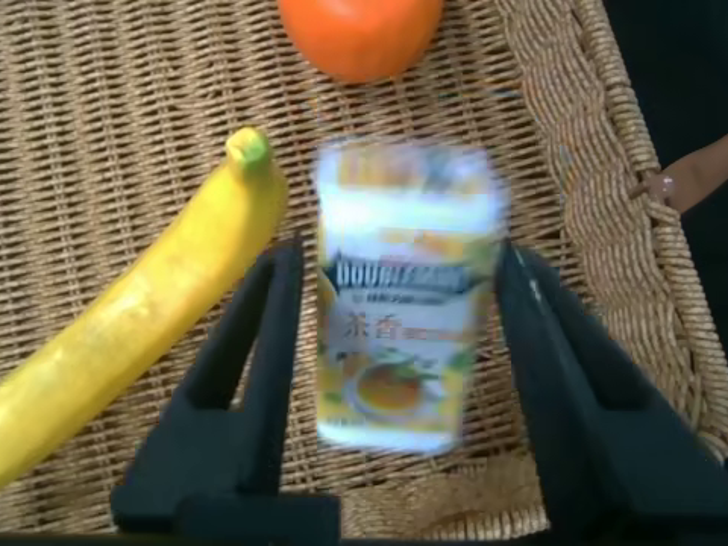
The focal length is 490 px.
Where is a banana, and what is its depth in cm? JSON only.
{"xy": [93, 379], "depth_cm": 18.9}
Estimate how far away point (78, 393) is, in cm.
18.8
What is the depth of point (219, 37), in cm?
25.0
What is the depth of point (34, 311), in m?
0.23
